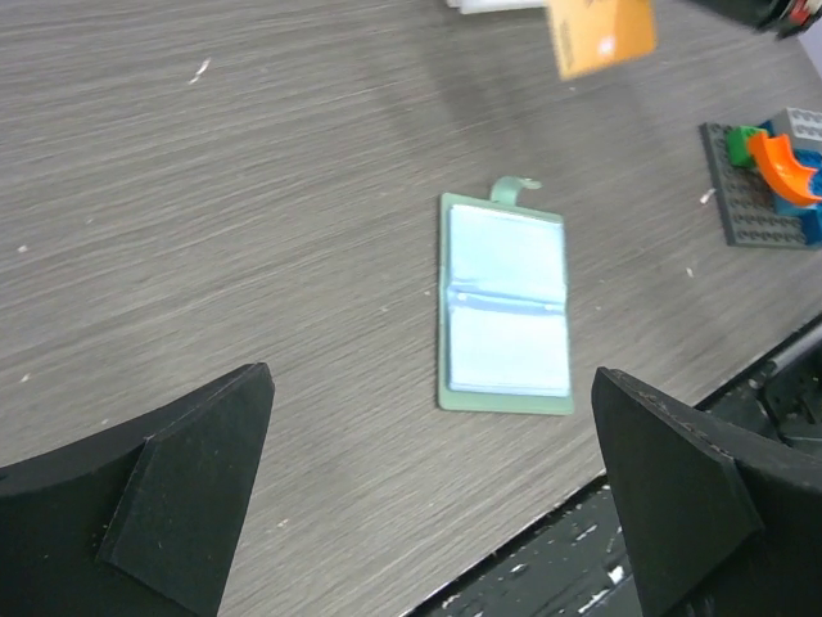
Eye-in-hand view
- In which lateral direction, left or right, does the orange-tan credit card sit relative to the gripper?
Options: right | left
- right
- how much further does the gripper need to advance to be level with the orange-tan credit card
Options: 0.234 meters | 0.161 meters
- 0.234 meters
